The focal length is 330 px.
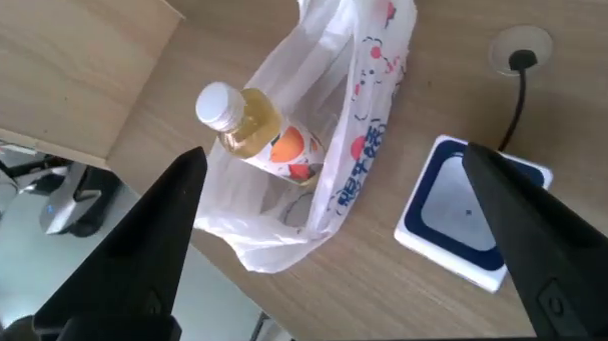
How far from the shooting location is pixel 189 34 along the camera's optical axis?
0.629 meters

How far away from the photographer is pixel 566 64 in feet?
1.061

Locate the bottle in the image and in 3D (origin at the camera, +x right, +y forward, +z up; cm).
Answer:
[252,124], at (-4.7, 30.1, 4.2)

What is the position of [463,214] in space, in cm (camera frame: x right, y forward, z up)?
(13.5, 27.4, -3.7)

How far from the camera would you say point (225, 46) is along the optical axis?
0.570m

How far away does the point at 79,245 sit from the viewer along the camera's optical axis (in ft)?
5.749

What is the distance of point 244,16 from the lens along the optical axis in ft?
1.859

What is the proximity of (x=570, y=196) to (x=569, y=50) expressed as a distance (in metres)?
0.153

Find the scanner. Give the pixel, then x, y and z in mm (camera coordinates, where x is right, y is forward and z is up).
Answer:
(468, 219), at (139, 273, -41)

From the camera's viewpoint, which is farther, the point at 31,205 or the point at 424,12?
the point at 31,205

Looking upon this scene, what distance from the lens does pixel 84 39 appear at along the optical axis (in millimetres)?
542

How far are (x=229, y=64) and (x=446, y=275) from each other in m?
0.453

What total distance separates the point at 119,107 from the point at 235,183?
1.224 feet

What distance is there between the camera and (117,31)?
22.46 inches

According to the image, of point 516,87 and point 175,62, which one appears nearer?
point 516,87

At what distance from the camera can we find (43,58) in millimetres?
516

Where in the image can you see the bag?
(358, 144)

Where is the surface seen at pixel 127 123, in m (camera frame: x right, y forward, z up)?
(-0.345, 0.639, 0.092)

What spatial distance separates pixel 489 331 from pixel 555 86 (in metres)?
0.247
